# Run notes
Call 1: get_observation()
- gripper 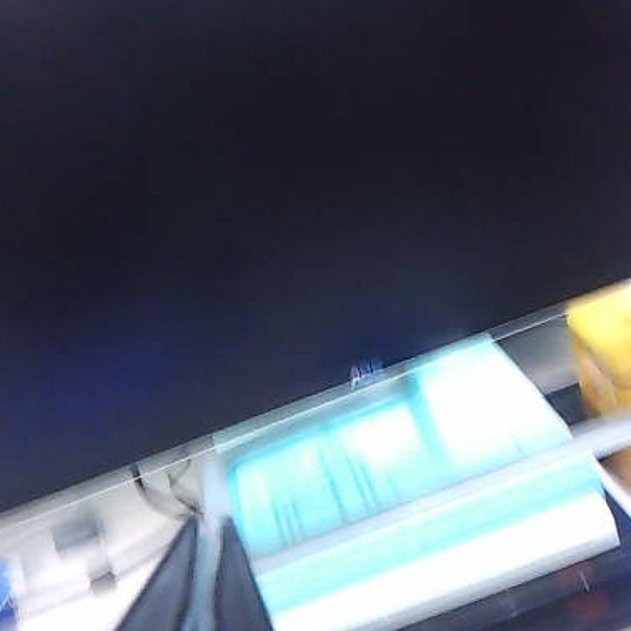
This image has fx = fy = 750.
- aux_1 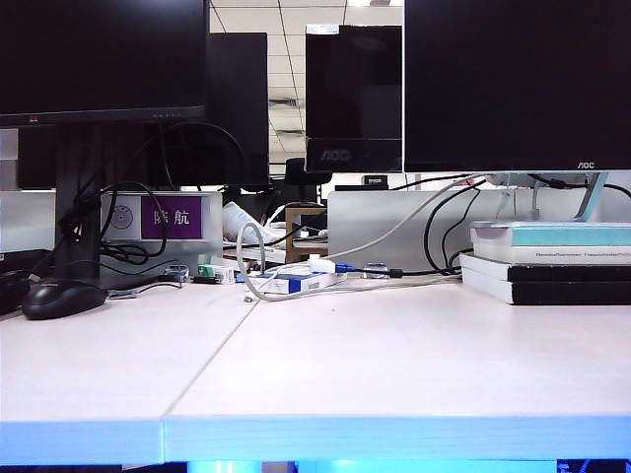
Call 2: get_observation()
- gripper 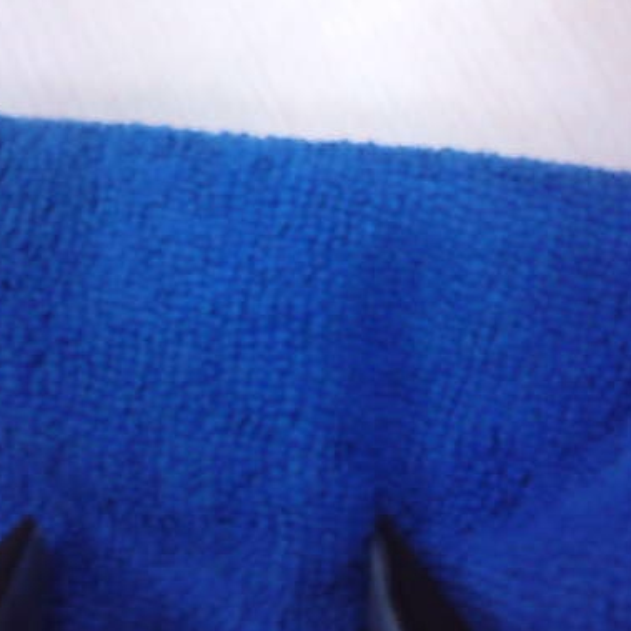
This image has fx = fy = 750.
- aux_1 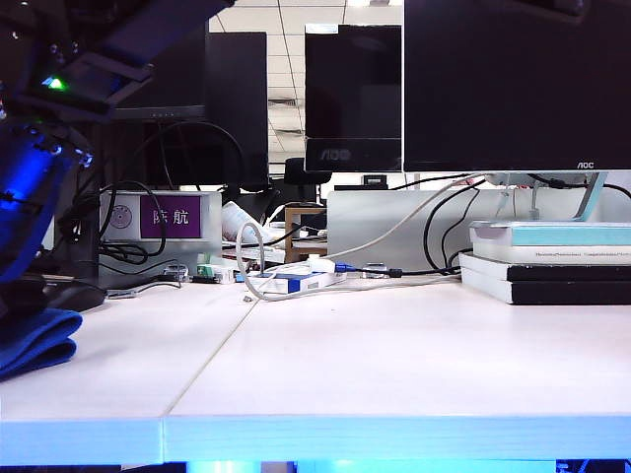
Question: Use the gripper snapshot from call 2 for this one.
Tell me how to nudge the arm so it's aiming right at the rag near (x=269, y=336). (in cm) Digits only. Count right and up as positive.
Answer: (0.7, 1.7)

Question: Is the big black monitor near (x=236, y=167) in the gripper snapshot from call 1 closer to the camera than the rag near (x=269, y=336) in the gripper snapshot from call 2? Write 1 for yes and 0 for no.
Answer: 0

